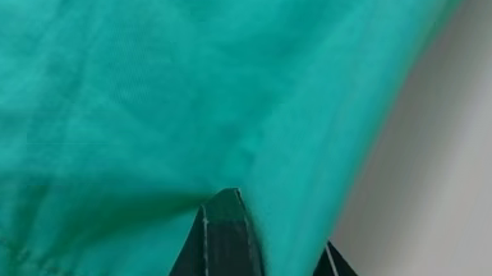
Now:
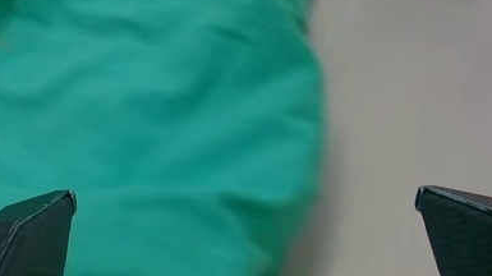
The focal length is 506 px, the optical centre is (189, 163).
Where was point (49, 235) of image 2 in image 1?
on the gripper
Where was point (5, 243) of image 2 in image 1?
on the gripper
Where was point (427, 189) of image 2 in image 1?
on the gripper
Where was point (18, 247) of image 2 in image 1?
on the gripper
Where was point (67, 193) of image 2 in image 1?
on the gripper
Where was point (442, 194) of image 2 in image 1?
on the gripper
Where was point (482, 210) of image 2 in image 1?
on the gripper
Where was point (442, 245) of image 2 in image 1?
on the gripper
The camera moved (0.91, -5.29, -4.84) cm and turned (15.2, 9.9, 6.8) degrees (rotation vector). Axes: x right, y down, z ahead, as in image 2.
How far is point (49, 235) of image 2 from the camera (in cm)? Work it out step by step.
Match in image 1: it moves with the camera, so can't triangulate
Depth by eye ≈ 8.5 cm
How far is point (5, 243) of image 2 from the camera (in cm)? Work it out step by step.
Match in image 1: it moves with the camera, so can't triangulate
Depth by eye ≈ 7.0 cm
